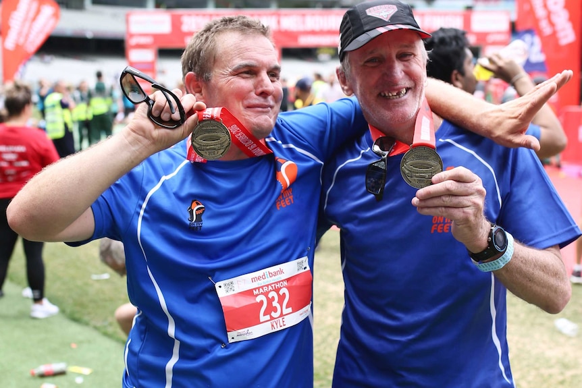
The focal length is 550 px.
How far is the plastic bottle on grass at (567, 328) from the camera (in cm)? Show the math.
Opposite edges: (554, 320), (577, 332)
Physical size ≈ 24.3 cm
Size in pixels = sqrt((577 - 554)^2 + (332 - 320)^2) = 26 px
Distance = focal length * physical size / size in pixels = 550 * 24.3 / 26 = 514.0 cm
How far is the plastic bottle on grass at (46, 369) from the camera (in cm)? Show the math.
Opposite edges: (30, 372), (67, 368)
Physical size ≈ 31.1 cm
Size in pixels = sqrt((67 - 30)^2 + (372 - 368)^2) = 37 px
Distance = focal length * physical size / size in pixels = 550 * 31.1 / 37 = 462.3 cm
